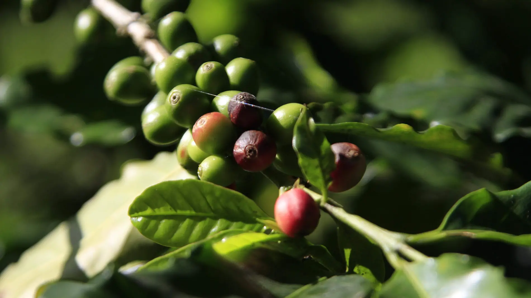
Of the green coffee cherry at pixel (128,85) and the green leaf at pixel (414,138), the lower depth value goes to the green leaf.
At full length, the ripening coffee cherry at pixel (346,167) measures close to 1.3 cm.
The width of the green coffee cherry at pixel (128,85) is 1.3 cm.
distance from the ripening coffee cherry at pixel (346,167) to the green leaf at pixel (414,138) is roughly 2.4 cm
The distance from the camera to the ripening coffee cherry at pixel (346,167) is 18.9 cm.
